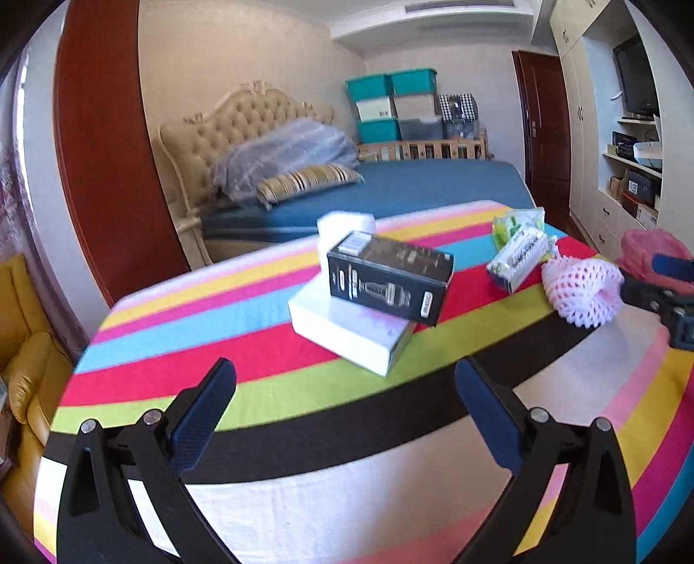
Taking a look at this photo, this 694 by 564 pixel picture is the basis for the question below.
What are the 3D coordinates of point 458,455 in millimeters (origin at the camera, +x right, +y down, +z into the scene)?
(66, 100, 125)

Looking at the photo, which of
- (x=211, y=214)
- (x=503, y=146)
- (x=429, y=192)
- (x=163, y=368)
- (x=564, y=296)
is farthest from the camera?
(x=503, y=146)

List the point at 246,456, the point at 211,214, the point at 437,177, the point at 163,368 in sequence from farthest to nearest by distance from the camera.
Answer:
the point at 211,214, the point at 437,177, the point at 163,368, the point at 246,456

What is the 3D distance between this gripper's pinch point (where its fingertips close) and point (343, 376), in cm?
7.3

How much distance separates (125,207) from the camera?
1.566 ft

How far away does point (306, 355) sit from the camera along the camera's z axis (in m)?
0.22

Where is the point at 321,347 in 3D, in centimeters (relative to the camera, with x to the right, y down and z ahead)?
(-2.2, 5.3, 22.6)

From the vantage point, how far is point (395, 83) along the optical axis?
2634mm

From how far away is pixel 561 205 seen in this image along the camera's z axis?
2.49m

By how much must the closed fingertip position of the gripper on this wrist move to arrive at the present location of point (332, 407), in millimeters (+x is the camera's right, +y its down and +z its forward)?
(-10, 50, 42)

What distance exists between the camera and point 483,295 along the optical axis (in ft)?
0.80

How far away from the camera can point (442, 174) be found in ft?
4.54

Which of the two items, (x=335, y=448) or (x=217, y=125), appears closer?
(x=335, y=448)

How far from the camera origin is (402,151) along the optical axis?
3106mm

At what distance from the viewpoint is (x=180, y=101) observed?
1.35 m

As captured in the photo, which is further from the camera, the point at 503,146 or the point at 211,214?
the point at 503,146

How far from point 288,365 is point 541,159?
161.05 inches

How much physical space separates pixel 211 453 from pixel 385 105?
12.178 feet

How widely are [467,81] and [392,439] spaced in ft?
14.24

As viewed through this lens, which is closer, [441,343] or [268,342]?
[441,343]

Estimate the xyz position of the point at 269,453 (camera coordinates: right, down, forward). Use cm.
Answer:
(-5.1, 11.0, 14.5)

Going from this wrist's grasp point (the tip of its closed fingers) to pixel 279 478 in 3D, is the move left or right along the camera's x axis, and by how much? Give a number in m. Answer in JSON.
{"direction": "left", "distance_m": 0.041}

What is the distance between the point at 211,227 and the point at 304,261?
61.71 inches

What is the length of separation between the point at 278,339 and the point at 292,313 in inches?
1.94

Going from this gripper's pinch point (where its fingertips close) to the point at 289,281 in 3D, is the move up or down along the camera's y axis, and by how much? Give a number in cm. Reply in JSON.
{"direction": "up", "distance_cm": 4.0}

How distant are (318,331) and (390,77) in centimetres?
368.7

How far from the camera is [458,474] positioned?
0.11 metres
